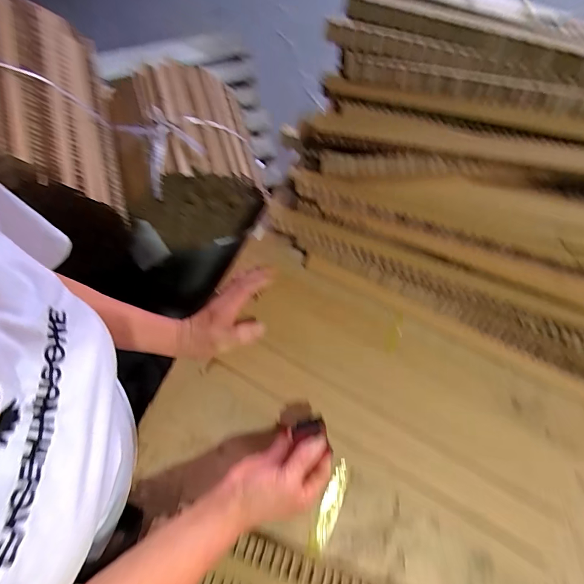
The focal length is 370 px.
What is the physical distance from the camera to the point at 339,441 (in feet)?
1.62

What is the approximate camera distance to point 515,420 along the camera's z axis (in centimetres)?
49.3

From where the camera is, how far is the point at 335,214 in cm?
54.4

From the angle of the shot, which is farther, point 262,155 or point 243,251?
point 262,155

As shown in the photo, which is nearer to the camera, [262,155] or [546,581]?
[546,581]

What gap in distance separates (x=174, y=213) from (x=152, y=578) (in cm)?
88.1

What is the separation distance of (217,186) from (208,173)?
54 millimetres

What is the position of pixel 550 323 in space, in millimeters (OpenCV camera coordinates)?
(350, 42, 504)

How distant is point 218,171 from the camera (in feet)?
3.12

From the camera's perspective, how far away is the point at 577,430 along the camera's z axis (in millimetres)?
492

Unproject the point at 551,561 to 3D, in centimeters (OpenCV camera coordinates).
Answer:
(31.3, 32.5, 44.8)

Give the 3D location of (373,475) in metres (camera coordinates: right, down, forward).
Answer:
(0.107, 0.239, 0.483)

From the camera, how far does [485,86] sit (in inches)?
18.86

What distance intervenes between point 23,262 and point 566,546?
2.140ft

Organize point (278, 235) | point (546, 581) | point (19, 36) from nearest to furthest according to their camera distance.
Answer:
1. point (546, 581)
2. point (278, 235)
3. point (19, 36)

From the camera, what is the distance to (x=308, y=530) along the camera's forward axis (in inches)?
20.00

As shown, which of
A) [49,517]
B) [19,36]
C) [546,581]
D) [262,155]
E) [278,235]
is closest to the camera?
[49,517]

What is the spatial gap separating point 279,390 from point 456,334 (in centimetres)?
26.9

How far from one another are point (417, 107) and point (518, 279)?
0.887 feet

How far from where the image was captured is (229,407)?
20.68 inches

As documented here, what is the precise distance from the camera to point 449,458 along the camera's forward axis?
0.48m

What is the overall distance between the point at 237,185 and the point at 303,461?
2.555 feet

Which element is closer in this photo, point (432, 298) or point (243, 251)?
point (432, 298)
